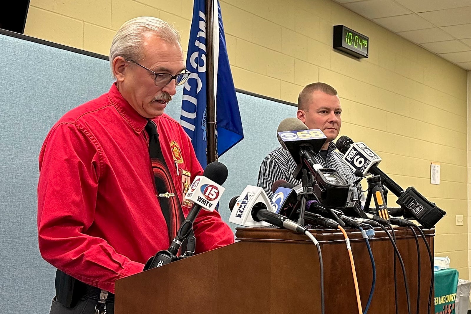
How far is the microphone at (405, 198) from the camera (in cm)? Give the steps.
Edge pixels: (335, 145), (436, 223)
Physical size across the line of sight ≈ 27.8 cm
Apparent size = √((436 − 335)² + (223 − 145)²) = 128 px
Focal length ≈ 560 px
Depth = focal length × physical size / apparent size = 560 × 27.8 / 128 = 121.6 cm
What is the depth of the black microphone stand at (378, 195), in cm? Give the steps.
Edge pixels: (372, 175), (381, 218)
Physical size across the line of sight ≈ 9.9 cm
Apparent size = √((381 − 372)² + (218 − 175)²) = 44 px
Depth = focal length × physical size / apparent size = 560 × 9.9 / 44 = 126.0 cm
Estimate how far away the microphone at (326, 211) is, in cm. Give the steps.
Edge pixels: (305, 205), (345, 223)
Physical size across the line of sight ≈ 8.1 cm
Apparent size = √((345 − 305)² + (223 − 205)²) = 44 px
Depth = focal length × physical size / apparent size = 560 × 8.1 / 44 = 103.1 cm
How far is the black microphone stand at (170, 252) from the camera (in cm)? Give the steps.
Edge pixels: (143, 271), (194, 236)
Physical size across the line of sight ≈ 12.0 cm
Apparent size = √((194 − 143)² + (271 − 236)²) = 62 px
Depth = focal length × physical size / apparent size = 560 × 12.0 / 62 = 108.4 cm
